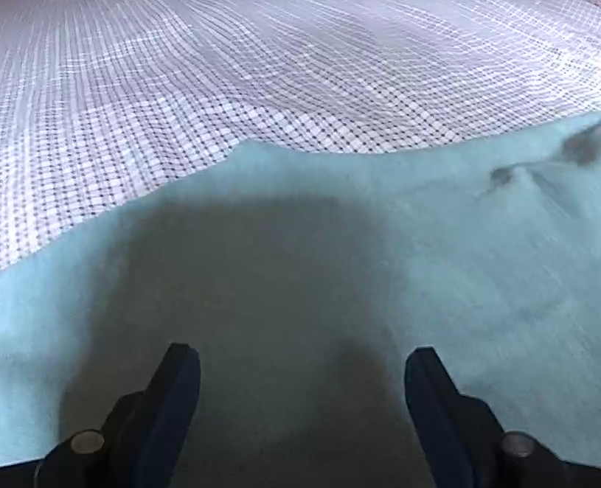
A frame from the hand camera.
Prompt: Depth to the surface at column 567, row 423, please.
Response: 130 mm, roughly.

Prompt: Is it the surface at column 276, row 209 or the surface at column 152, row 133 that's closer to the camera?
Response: I'd say the surface at column 276, row 209.

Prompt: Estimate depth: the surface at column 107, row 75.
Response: Approximately 327 mm.

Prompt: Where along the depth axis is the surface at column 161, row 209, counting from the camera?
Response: I'd say 196 mm.

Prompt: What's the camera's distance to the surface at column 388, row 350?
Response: That's 151 mm.

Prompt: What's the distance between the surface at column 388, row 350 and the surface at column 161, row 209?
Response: I'd say 115 mm.

